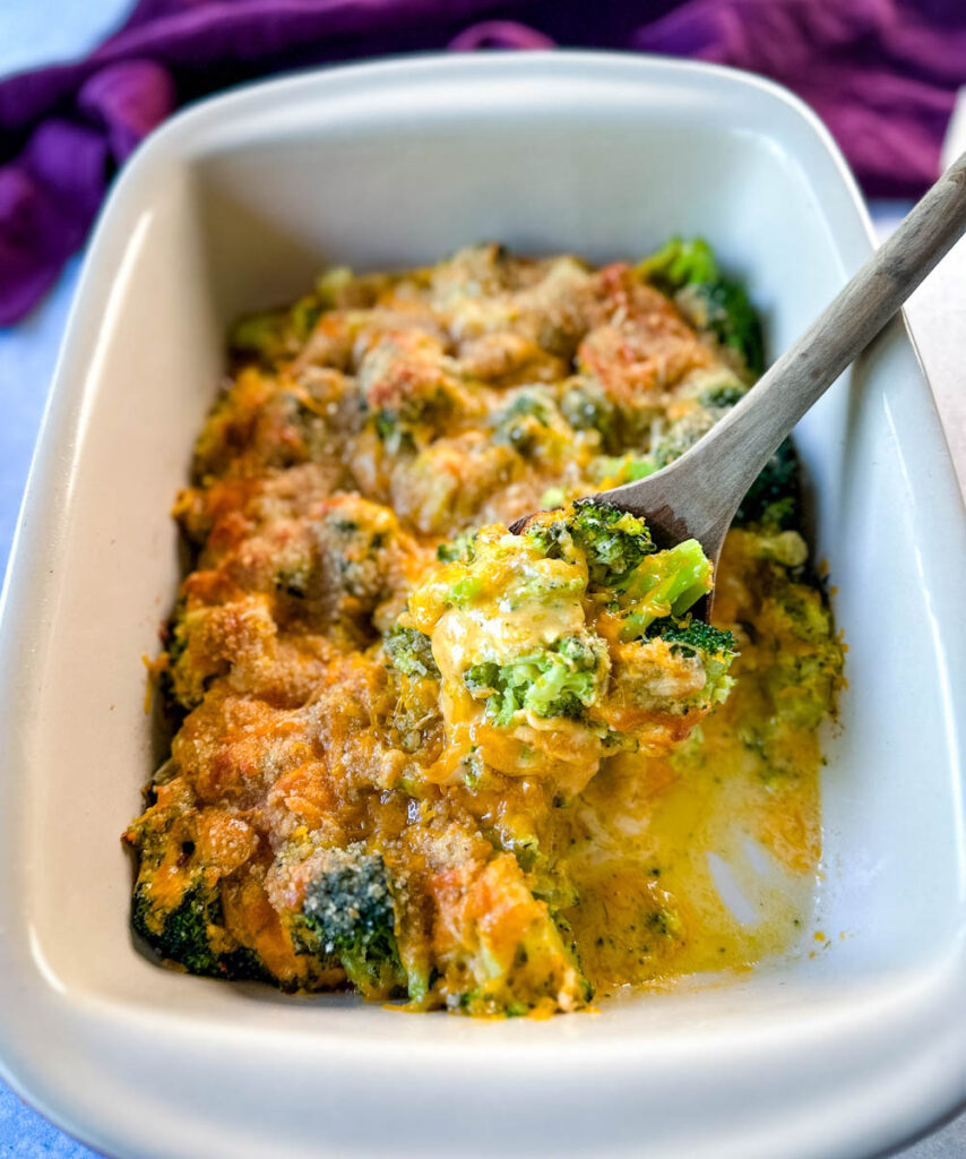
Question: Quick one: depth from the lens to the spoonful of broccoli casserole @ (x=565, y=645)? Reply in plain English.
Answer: Maybe 38.8 cm.

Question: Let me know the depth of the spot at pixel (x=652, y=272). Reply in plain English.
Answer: Its depth is about 53.9 cm.

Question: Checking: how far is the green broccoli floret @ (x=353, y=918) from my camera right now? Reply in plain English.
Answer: It's about 38.7 cm away.

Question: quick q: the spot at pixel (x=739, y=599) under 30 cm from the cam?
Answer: no

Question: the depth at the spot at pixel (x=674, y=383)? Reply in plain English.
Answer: Depth: 50.5 cm.

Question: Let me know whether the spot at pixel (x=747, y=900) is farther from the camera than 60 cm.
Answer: no

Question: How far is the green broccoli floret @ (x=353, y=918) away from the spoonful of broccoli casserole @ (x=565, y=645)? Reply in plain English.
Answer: It comes to 8.3 cm.

